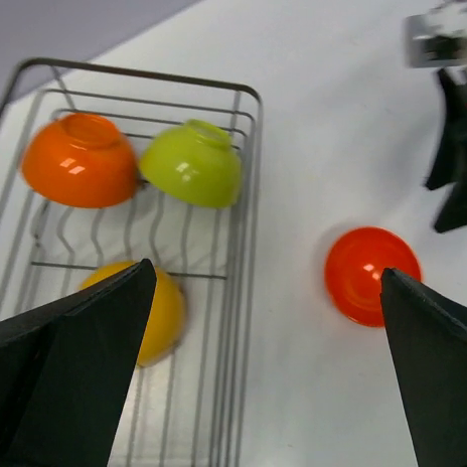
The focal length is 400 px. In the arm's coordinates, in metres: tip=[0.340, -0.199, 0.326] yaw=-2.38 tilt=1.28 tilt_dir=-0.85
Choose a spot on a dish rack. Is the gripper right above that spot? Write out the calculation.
Dish rack: pixel (32, 248)
Where the gripper would land: (234, 352)
Offset right in the image: about -0.232 m
Offset up in the image: about 0.103 m
Image right, in the arm's axes = (cos(yaw), sin(yaw)) = (cos(-2.38), sin(-2.38)) = (-0.724, -0.690)
Image up, in the arm's axes = (-sin(yaw), cos(yaw)) = (0.690, -0.724)
Move = offset right * image right + offset up * image up = -0.232 * (-0.724, -0.690) + 0.103 * (0.690, -0.724) = (0.239, 0.086) m
Goal = tip + move = (0.340, -0.199) + (0.239, 0.086) = (0.579, -0.113) m
Distance to move = sqrt(0.239^2 + 0.086^2) = 0.254 m
Lined up (within 0.02 m)? 0.254 >= 0.02, so no
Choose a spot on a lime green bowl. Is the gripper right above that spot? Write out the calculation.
Lime green bowl: pixel (190, 162)
Where the gripper would land: (234, 352)
Offset right in the image: about -0.056 m
Offset up in the image: about 0.164 m
Image right, in the arm's axes = (cos(yaw), sin(yaw)) = (cos(-2.38), sin(-2.38)) = (-0.724, -0.690)
Image up, in the arm's axes = (-sin(yaw), cos(yaw)) = (0.690, -0.724)
Move = offset right * image right + offset up * image up = -0.056 * (-0.724, -0.690) + 0.164 * (0.690, -0.724) = (0.154, -0.080) m
Goal = tip + move = (0.340, -0.199) + (0.154, -0.080) = (0.494, -0.279) m
Distance to move = sqrt(0.154^2 + (-0.080)^2) = 0.174 m
Lined up (within 0.02 m)? 0.174 >= 0.02, so no
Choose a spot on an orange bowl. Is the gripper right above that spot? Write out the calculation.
Orange bowl: pixel (79, 162)
Where the gripper would land: (234, 352)
Offset right in the image: about -0.158 m
Offset up in the image: about 0.155 m
Image right, in the arm's axes = (cos(yaw), sin(yaw)) = (cos(-2.38), sin(-2.38)) = (-0.724, -0.690)
Image up, in the arm's axes = (-sin(yaw), cos(yaw)) = (0.690, -0.724)
Move = offset right * image right + offset up * image up = -0.158 * (-0.724, -0.690) + 0.155 * (0.690, -0.724) = (0.221, -0.003) m
Goal = tip + move = (0.340, -0.199) + (0.221, -0.003) = (0.561, -0.202) m
Distance to move = sqrt(0.221^2 + (-0.003)^2) = 0.221 m
Lined up (within 0.02 m)? 0.221 >= 0.02, so no
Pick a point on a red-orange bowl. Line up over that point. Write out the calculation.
Red-orange bowl: pixel (365, 251)
Where the gripper would land: (234, 352)
Offset right in the image: about 0.146 m
Offset up in the image: about 0.115 m
Image right, in the arm's axes = (cos(yaw), sin(yaw)) = (cos(-2.38), sin(-2.38)) = (-0.724, -0.690)
Image up, in the arm's axes = (-sin(yaw), cos(yaw)) = (0.690, -0.724)
Move = offset right * image right + offset up * image up = 0.146 * (-0.724, -0.690) + 0.115 * (0.690, -0.724) = (-0.026, -0.184) m
Goal = tip + move = (0.340, -0.199) + (-0.026, -0.184) = (0.314, -0.383) m
Distance to move = sqrt((-0.026)^2 + (-0.184)^2) = 0.186 m
Already lined up (within 0.02 m)? 0.186 >= 0.02, so no
